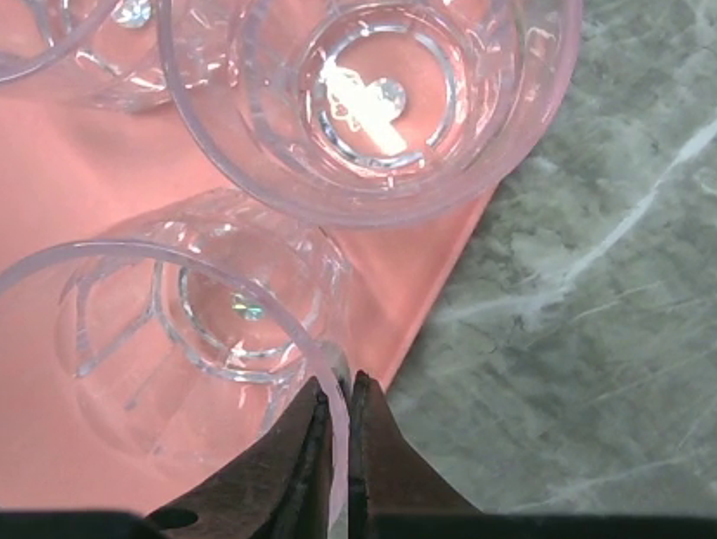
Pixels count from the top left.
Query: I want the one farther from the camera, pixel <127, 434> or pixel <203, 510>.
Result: pixel <127, 434>
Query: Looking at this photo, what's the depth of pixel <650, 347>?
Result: 22.4 cm
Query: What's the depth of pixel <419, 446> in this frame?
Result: 23.3 cm
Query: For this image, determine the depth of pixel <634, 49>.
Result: 21.9 cm
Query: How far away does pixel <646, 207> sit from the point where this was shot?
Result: 22.2 cm
